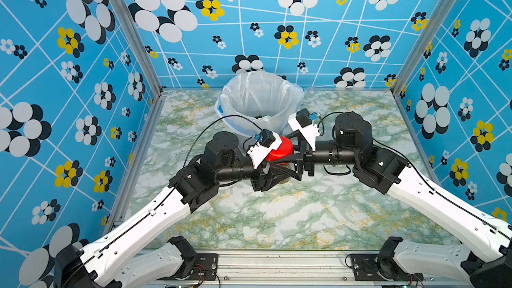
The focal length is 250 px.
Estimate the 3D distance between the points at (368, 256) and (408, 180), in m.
0.428
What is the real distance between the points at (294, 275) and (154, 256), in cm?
40.8
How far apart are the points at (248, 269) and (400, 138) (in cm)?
78.1
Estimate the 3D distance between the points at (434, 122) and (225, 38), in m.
0.911
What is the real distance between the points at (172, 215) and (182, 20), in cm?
77.1
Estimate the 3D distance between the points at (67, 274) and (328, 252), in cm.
67.9
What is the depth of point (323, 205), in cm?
87.3
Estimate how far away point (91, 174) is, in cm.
79.7
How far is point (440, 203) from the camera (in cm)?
44.5
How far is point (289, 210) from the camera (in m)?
0.867
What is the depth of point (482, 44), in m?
0.787
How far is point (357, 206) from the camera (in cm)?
87.9
